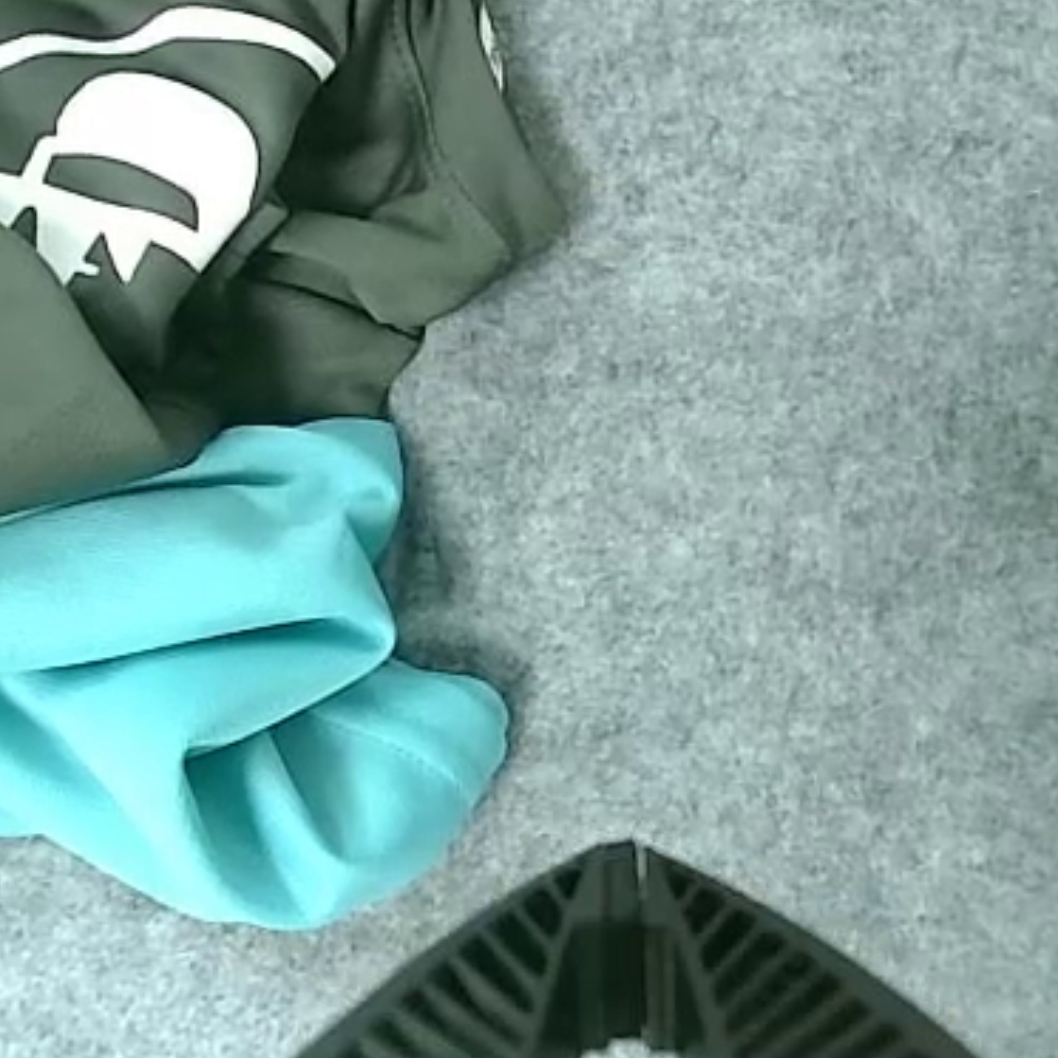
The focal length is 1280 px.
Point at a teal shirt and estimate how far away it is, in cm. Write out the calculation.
Location: (157, 693)
Opposite edges: (82, 506), (200, 918)
Size in the image = √((200 − 82)² + (918 − 506)²) = 429 px
Actual size ≈ 7.8 cm
Depth = focal length × actual size ÷ size in the image = 1280 × 7.8 ÷ 429 = 23.3 cm
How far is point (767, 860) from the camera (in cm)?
27.2
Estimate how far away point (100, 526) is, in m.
0.235
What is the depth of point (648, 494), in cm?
27.5
